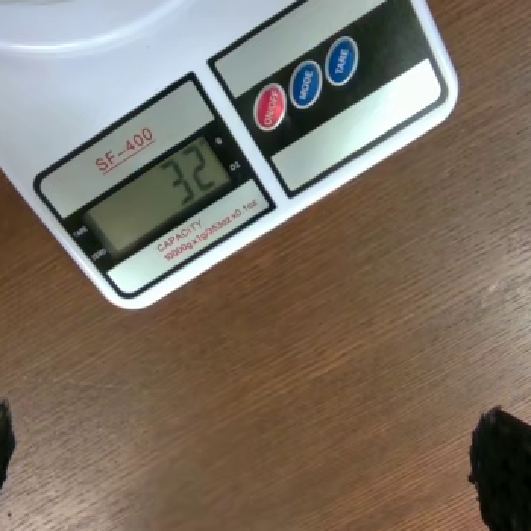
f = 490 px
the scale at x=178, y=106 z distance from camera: 16.8 centimetres
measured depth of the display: 17.7 centimetres
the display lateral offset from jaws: left by 2.2 centimetres
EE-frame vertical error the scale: up by 4.5 centimetres
